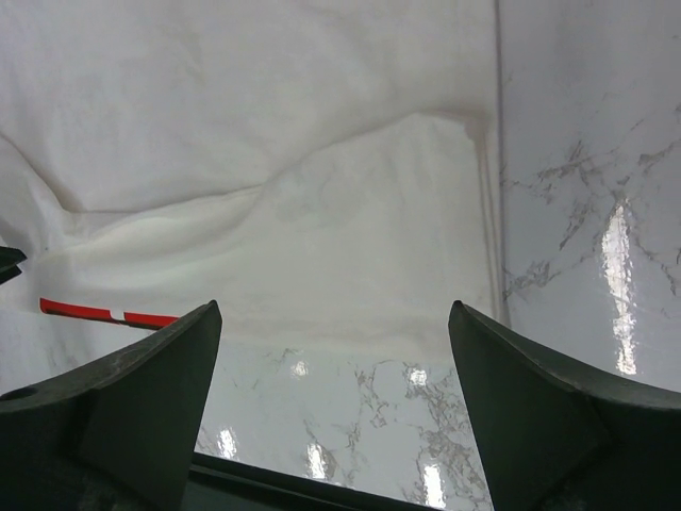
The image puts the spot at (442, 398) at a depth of 10in.
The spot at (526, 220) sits 9in from the camera.
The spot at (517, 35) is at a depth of 8in.
